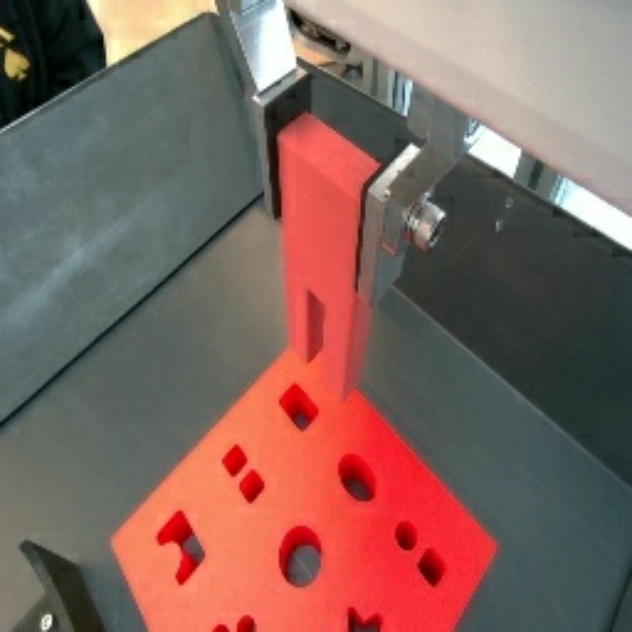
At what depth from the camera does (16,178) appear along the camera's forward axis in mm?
448

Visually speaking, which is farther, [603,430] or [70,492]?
[70,492]

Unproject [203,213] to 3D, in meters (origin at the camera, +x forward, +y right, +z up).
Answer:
(0.544, -0.149, 0.108)

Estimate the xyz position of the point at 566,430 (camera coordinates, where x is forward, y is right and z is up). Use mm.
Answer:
(390, 263, -88)

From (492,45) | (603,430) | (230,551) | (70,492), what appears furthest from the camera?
(70,492)

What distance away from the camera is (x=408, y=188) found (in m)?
0.11

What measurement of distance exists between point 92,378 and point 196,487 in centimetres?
20.4

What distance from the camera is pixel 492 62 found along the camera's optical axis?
0.07 meters

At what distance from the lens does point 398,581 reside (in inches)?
11.69

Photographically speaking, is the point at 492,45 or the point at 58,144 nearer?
the point at 492,45

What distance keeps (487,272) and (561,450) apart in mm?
153

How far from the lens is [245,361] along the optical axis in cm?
45.4

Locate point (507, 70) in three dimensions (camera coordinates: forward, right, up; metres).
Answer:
(0.067, 0.035, 0.033)

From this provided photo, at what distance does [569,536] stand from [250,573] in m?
0.29

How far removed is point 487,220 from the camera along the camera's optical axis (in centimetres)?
37.1

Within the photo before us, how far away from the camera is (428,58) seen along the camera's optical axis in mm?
77

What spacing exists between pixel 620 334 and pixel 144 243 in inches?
20.55

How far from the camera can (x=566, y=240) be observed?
325 mm

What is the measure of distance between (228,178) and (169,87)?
120 millimetres

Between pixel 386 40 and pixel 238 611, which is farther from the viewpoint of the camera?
pixel 238 611

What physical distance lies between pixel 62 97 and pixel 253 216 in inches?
10.19

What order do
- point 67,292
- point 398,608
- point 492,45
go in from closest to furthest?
point 492,45 < point 398,608 < point 67,292

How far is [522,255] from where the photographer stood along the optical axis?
358 millimetres
